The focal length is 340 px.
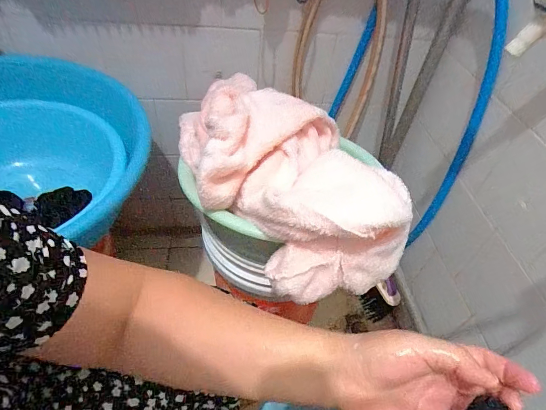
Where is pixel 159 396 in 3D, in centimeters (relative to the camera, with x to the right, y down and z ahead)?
(-11.3, 19.1, 34.2)

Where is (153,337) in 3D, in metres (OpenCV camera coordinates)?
(-0.099, 0.110, 0.287)

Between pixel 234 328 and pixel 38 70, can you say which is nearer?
pixel 234 328

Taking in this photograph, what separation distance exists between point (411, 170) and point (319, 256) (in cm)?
46.0

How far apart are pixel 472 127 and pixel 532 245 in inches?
8.41

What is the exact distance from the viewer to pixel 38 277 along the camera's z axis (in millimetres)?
244

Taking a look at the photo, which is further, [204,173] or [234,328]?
[204,173]

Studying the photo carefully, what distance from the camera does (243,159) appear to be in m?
0.470

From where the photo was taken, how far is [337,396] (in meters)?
0.267

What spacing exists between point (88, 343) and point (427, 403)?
27.5 cm

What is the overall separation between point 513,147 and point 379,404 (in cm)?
45.3

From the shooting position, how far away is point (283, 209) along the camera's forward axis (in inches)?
15.33

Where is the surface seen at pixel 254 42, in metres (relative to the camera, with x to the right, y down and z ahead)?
(-0.036, -0.318, 0.671)

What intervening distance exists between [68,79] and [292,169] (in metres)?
0.457

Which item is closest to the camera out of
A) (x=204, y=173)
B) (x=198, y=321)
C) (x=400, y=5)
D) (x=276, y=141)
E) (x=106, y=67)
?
(x=198, y=321)

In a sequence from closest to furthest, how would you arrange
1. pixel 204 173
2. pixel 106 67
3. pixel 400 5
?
pixel 204 173, pixel 400 5, pixel 106 67

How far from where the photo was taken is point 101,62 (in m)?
0.701

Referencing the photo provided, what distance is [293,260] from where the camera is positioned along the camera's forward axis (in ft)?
1.401

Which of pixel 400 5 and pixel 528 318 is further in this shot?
pixel 400 5

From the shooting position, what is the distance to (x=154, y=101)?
73.9 cm

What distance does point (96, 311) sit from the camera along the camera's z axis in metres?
0.276

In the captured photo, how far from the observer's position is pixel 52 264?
25.6 centimetres

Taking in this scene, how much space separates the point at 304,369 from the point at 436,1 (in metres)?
0.628
